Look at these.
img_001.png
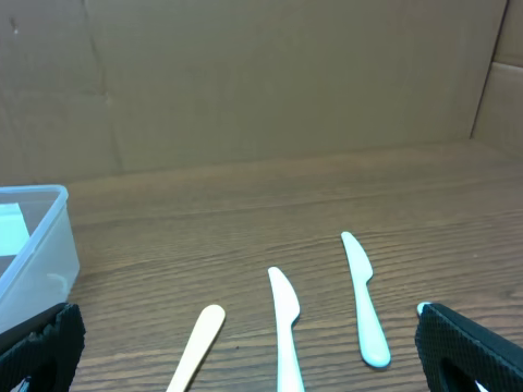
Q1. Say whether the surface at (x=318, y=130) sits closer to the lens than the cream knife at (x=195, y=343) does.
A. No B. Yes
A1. A

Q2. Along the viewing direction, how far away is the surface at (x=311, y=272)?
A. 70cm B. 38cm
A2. B

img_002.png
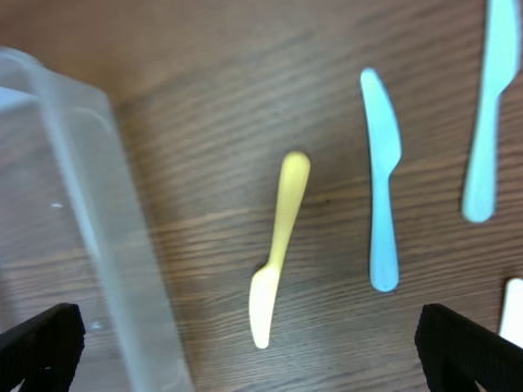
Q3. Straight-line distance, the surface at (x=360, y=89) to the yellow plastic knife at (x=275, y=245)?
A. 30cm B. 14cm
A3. B

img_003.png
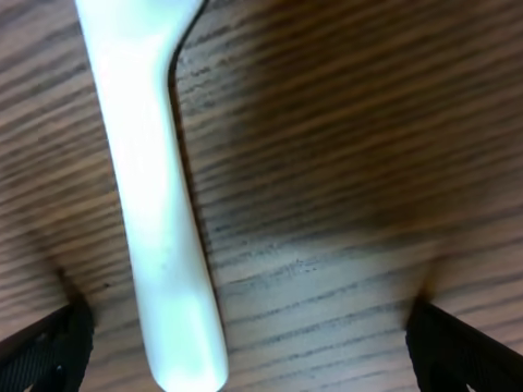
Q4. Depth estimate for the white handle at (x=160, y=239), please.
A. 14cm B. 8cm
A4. B

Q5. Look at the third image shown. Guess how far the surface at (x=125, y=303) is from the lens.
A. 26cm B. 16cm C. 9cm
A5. C

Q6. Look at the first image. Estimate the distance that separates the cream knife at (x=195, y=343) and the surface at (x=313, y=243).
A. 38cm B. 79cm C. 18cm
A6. C

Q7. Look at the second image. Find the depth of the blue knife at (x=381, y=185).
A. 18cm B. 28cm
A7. B

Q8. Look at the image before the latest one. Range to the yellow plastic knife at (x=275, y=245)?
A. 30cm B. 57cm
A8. A

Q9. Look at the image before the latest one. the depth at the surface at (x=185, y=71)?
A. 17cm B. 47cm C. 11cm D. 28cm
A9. D

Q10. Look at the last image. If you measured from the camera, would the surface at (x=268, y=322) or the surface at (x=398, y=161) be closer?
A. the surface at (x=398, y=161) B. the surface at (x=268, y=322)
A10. A

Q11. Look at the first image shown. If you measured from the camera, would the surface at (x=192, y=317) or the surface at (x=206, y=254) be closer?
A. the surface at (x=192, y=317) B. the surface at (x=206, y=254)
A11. A

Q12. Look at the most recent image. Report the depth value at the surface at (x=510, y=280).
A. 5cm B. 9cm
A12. B

